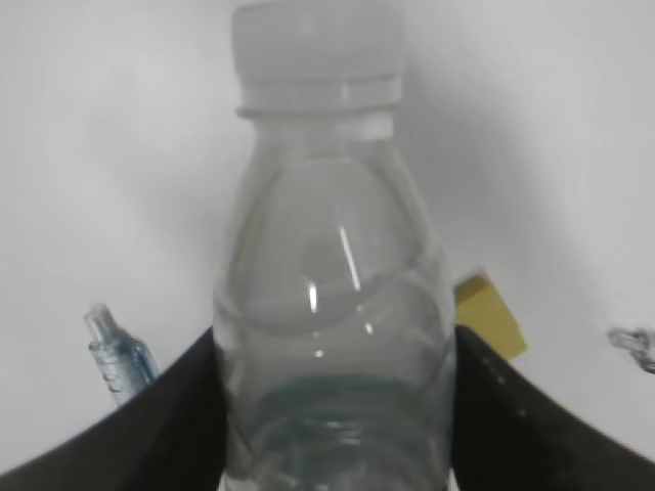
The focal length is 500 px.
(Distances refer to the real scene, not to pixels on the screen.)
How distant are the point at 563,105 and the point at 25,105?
18.0 cm

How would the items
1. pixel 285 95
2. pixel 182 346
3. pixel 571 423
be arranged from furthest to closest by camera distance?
pixel 182 346
pixel 285 95
pixel 571 423

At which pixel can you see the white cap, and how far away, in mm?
[318, 50], 163 mm

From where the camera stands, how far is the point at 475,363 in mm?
97

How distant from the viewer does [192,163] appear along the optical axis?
0.565ft

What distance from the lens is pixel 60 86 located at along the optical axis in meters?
0.161

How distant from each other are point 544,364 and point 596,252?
5.1 centimetres

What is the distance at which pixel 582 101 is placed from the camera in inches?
7.07

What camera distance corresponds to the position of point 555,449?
70mm

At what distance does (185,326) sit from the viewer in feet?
0.622

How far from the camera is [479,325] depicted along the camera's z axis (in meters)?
0.192

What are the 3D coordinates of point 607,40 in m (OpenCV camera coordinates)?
(0.096, -0.064, 0.174)

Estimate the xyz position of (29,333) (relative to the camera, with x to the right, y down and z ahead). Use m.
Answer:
(-0.108, 0.038, 0.184)

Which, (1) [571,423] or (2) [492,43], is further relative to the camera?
(2) [492,43]

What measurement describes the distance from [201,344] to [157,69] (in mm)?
98

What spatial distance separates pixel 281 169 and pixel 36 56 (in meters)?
0.083

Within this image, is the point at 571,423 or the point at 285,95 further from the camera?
the point at 285,95

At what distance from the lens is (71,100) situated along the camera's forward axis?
0.533 ft
